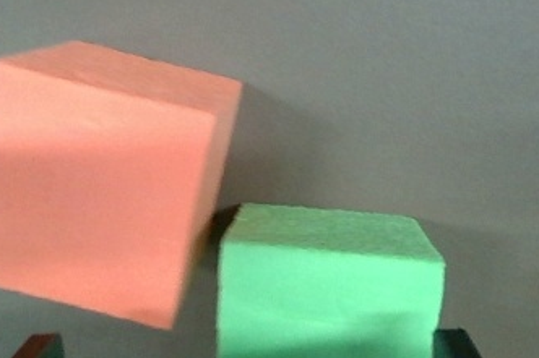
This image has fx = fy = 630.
Determine the lateral and vertical displacement of the end effector required to align it with the green block @ column 330, row 292 in the tool frame. -> 2.1 centimeters right / 1.3 centimeters up
What's the left/right, up/down, in/out move that gets the jaws onto the orange block @ column 99, row 167? -> 3.9 centimeters left / 4.6 centimeters up / 0.3 centimeters forward
